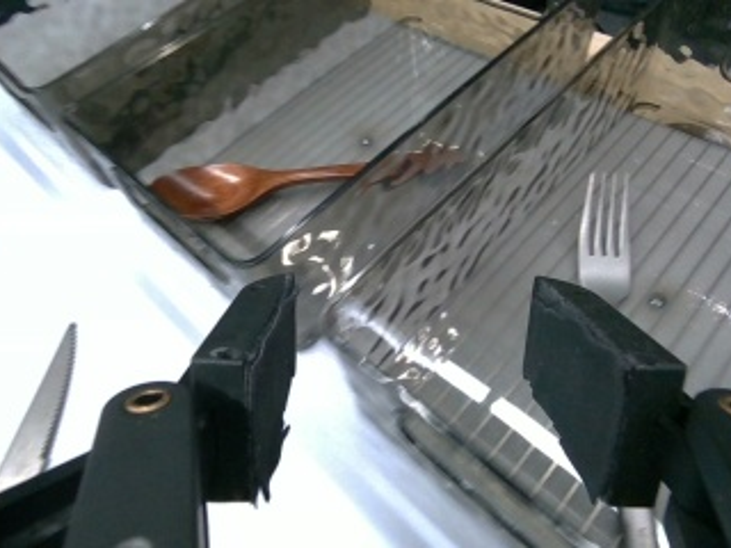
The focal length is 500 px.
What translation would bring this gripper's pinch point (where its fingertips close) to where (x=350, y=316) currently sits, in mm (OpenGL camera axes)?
(-13, -8, -61)

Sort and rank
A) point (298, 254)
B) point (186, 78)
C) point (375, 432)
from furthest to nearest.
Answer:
point (186, 78) > point (375, 432) > point (298, 254)

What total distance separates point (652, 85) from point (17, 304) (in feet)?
1.265

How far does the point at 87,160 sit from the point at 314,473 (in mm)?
235

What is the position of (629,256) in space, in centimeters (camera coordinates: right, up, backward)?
(13.0, 0.8, -24.4)

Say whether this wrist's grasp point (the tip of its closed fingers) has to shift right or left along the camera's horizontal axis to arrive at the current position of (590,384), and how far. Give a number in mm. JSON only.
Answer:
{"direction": "right", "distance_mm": 28}

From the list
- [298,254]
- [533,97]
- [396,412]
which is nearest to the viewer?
[396,412]

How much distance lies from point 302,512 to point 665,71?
0.976ft

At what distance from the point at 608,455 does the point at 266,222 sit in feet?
0.777

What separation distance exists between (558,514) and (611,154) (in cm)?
19.9

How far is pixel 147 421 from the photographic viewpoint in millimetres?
62

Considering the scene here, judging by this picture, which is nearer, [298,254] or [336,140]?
[298,254]

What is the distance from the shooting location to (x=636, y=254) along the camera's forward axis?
24.5cm

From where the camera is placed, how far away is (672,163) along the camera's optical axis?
0.901 ft

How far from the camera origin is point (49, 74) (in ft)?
1.282

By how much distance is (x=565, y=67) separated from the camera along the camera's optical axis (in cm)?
28.7

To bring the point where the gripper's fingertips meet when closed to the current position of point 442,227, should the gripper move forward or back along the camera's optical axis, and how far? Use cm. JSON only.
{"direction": "forward", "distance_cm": 8.0}

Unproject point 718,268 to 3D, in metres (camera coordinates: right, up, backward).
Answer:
(0.168, 0.003, -0.235)

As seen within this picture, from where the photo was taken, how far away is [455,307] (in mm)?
240

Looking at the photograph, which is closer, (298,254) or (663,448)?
(663,448)

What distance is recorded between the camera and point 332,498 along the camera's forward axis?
0.197 meters

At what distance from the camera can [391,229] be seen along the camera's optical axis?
236 millimetres

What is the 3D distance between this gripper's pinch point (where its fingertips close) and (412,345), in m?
0.122

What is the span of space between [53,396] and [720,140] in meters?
0.378

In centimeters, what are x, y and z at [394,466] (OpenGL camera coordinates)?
(1.2, -7.8, -20.1)

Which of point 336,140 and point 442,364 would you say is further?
point 336,140

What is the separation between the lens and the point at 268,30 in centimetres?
31.5
